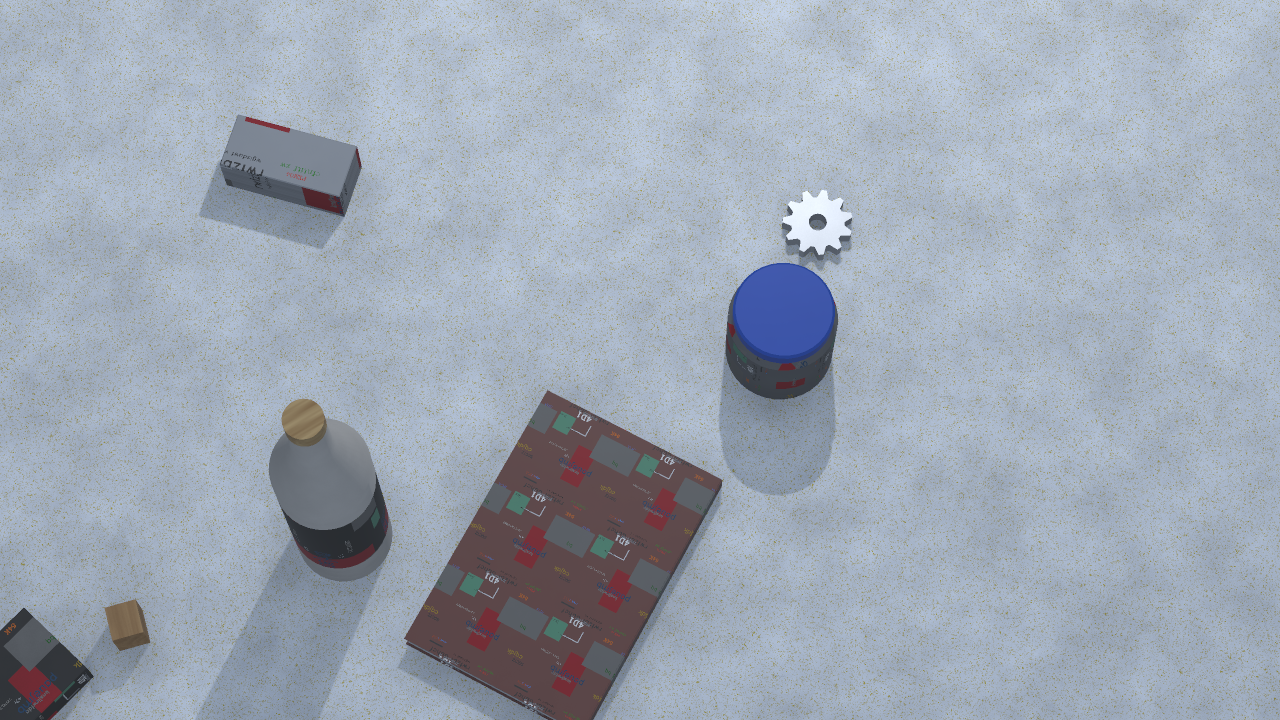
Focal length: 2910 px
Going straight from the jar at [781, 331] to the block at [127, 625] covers 0.56 m.
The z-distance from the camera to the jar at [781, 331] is 2.27 m.
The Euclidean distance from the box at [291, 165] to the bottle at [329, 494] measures 0.37 m.
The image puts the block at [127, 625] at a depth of 2.26 m.
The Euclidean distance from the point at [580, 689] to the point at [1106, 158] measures 0.63 m.
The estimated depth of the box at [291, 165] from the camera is 2.38 m.
